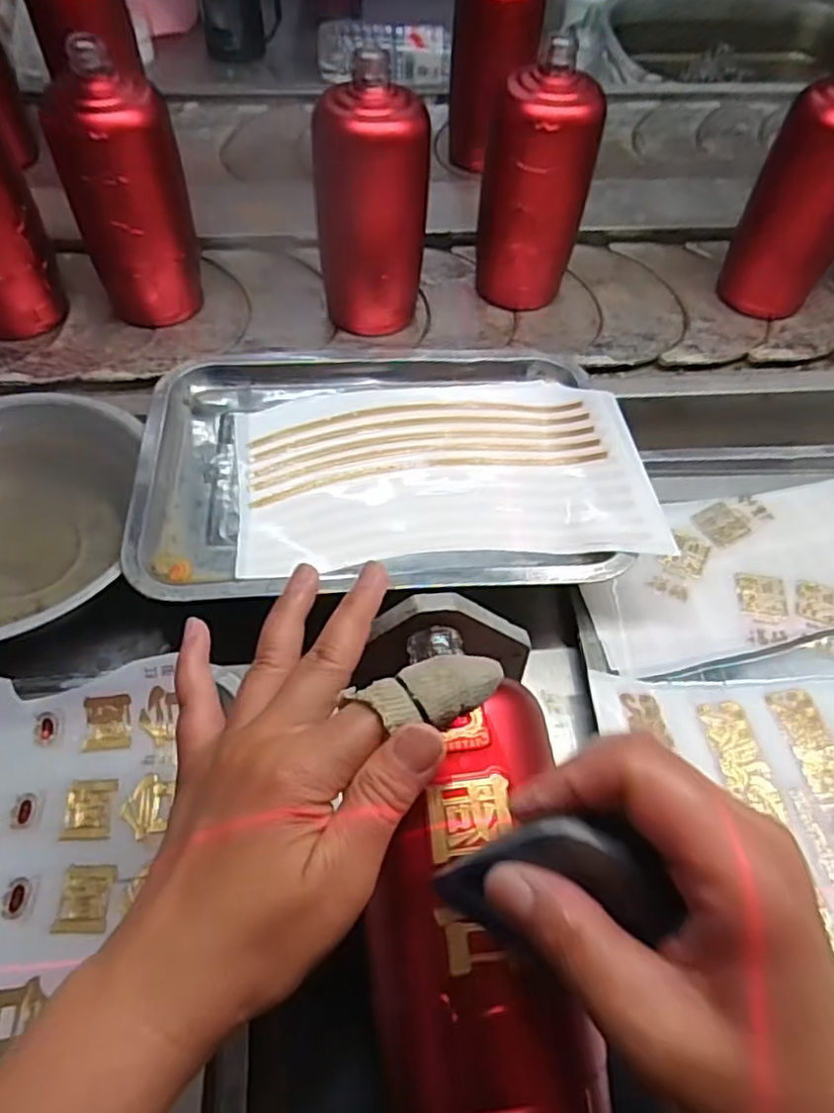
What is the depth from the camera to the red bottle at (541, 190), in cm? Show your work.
Edge pixels: (569, 33), (507, 310)
Physical span across the line of sight ≈ 22.5 cm
Span in the image = √((569 - 507)² + (310 - 33)²) = 284 px
Focal length ≈ 700 px
Depth = focal length · physical span / span in the image = 700 · 22.5 / 284 = 55.5 cm
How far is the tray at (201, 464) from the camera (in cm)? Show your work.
Edge pixels: (126, 516), (654, 492)
Physical span across the line of sight ≈ 34.8 cm
Span in the image = √((654 - 126)² + (516 - 492)²) = 529 px
Depth = focal length · physical span / span in the image = 700 · 34.8 / 529 = 46.0 cm
